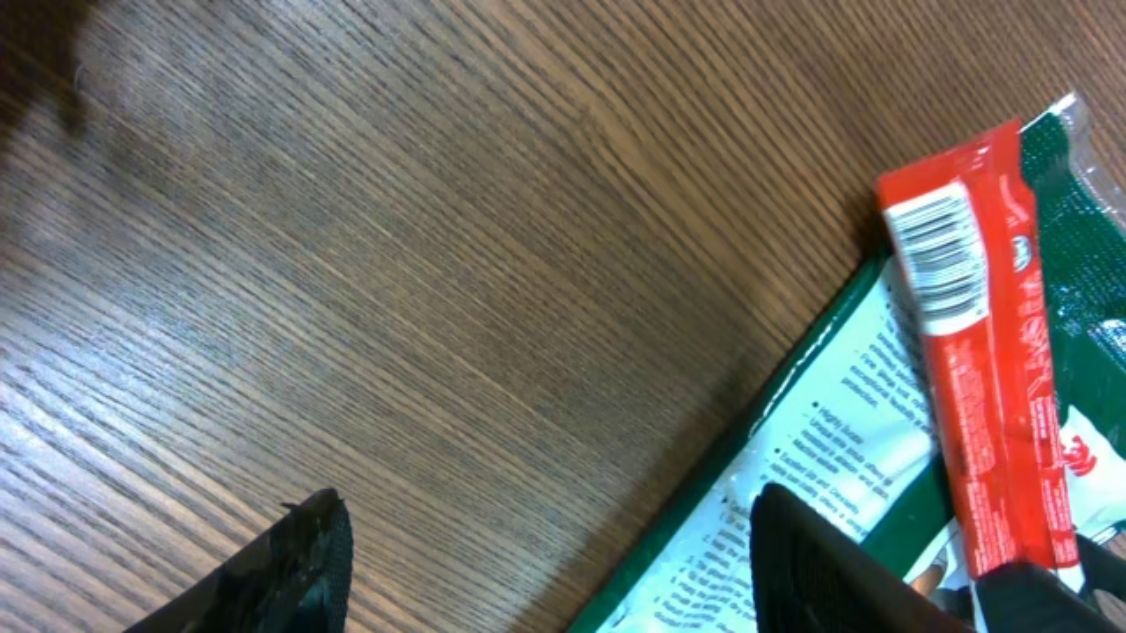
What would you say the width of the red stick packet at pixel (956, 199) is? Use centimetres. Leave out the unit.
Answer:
2.7
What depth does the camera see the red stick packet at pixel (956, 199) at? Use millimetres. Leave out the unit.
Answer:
125
